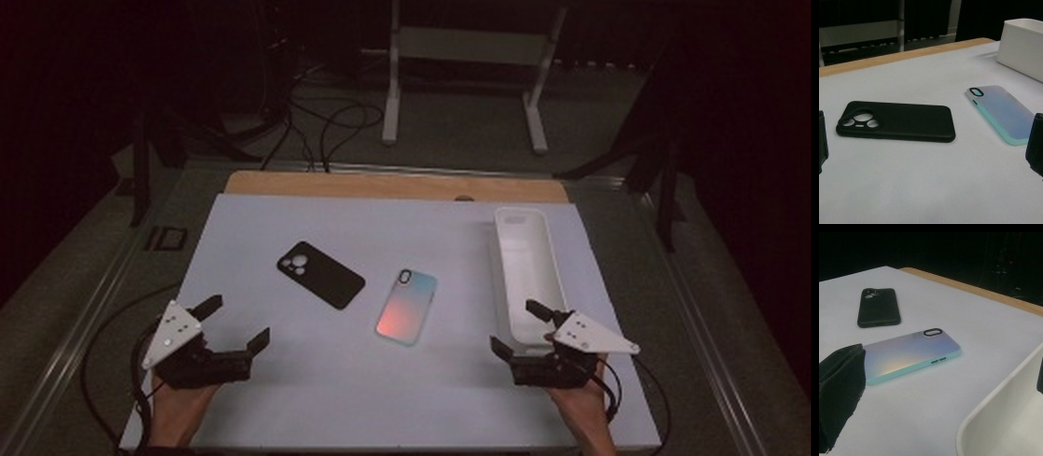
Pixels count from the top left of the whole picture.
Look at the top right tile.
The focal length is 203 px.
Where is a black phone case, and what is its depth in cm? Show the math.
Location: (897, 122)
Endpoints: (840, 118), (953, 124)
Span in pixels = √((953 − 840)² + (124 − 118)²) = 113 px
Physical span ≈ 16.1 cm
Distance from the camera = focal length × physical span ÷ span in pixels = 203 × 16.1 ÷ 113 = 28.9 cm
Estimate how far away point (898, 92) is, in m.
0.374
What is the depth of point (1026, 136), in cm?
28.7
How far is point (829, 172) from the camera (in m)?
0.228
